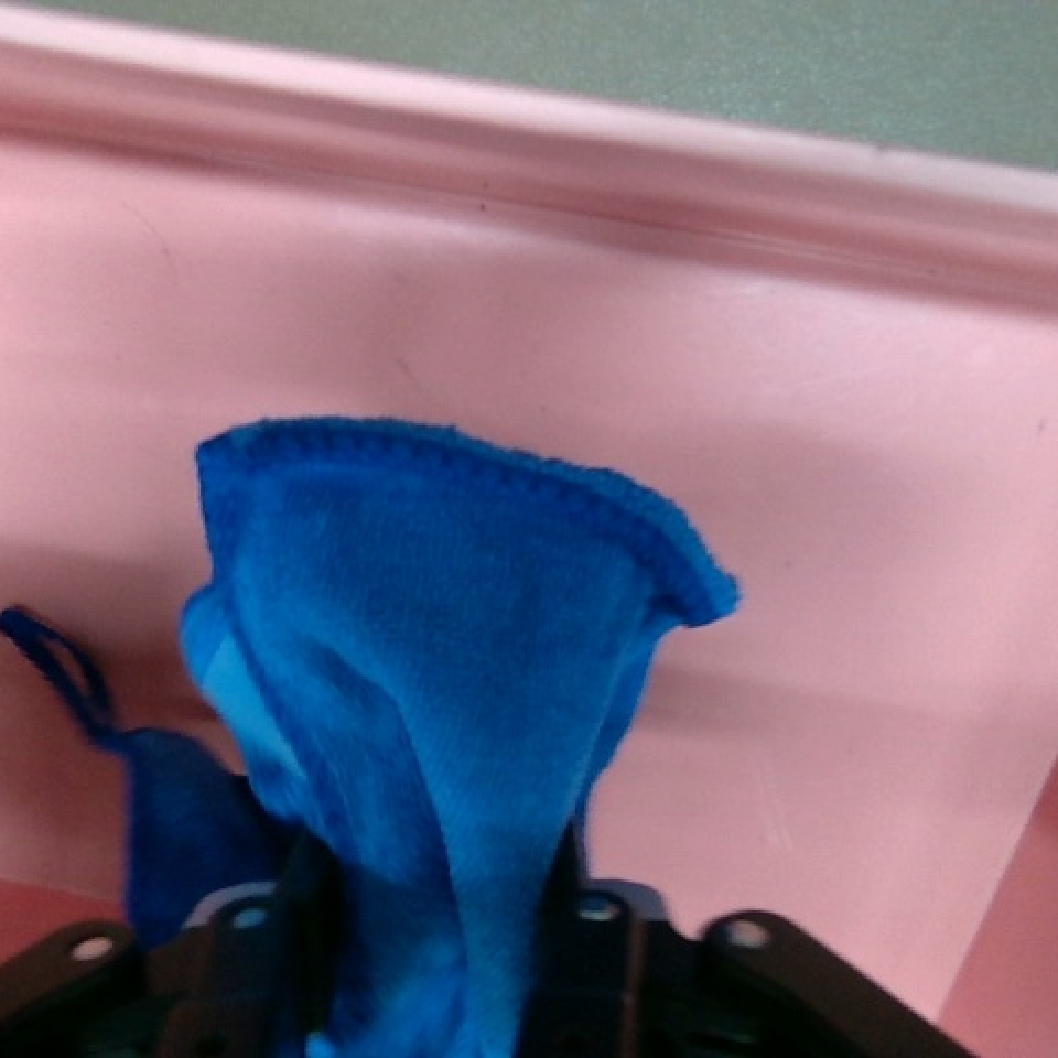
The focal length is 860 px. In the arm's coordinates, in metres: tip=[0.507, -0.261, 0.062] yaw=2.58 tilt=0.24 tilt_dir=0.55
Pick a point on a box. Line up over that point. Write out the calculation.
Box: at (89, 247)
Spot straight below the gripper: (442, 842)
Offset right in the image ≈ -0.087 m
Offset up in the image ≈ 0.110 m
Image right, in the arm's axes = (cos(yaw), sin(yaw)) = (cos(2.58), sin(2.58)) = (-0.846, 0.533)
Image up, in the arm's axes = (-sin(yaw), cos(yaw)) = (-0.533, -0.846)
Move = offset right × image right + offset up × image up = -0.087 × (-0.846, 0.533) + 0.110 × (-0.533, -0.846) = (0.015, -0.139) m
Goal = tip + move = (0.507, -0.261) + (0.015, -0.139) = (0.522, -0.400) m
Distance to move = √(0.015² + (-0.139)²) = 0.140 m
Already lined up (within 0.02 m)? 0.140 ≥ 0.02, so no
